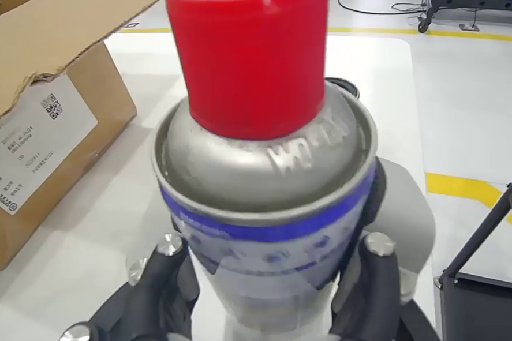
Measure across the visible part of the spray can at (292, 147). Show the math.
True size ≈ 6.2 cm
Opposite edges: (152, 147), (375, 147)
Apparent size = 375 − 152 = 223 px
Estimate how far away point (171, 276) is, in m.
0.083
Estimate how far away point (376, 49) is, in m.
0.417
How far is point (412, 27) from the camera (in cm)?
202.3
